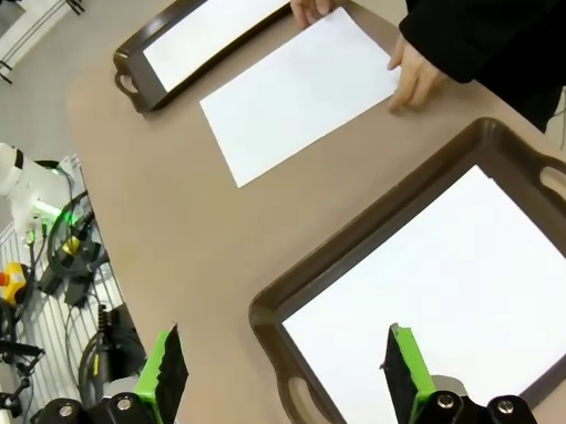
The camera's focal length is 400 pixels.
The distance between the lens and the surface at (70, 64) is one hundred sixteen inches.
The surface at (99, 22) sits one hundred twenty-one inches from the camera.
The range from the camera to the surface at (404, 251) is seventeen inches.
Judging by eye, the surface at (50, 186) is thirty-four inches from the camera.
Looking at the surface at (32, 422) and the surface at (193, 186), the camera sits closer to the surface at (193, 186).
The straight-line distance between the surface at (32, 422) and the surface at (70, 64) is one hundred twenty-three inches.
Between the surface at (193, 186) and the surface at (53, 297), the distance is twenty-one inches.
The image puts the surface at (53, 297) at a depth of thirty-two inches.
